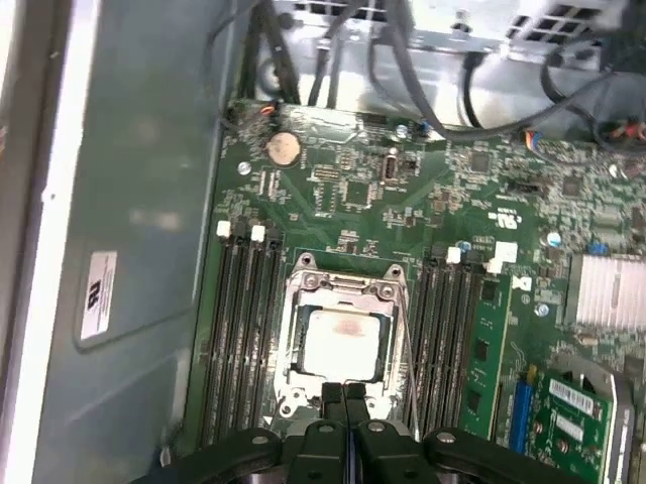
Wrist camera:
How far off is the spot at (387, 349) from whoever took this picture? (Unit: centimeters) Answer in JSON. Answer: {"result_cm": 24.1}
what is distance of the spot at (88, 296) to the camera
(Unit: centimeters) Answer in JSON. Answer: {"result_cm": 13.5}
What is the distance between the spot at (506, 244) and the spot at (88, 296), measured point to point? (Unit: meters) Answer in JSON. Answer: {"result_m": 0.225}
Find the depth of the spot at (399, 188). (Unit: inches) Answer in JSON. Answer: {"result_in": 9.8}
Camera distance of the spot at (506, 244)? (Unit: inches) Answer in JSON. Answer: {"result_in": 9.7}
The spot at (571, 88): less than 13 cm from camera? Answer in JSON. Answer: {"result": false}
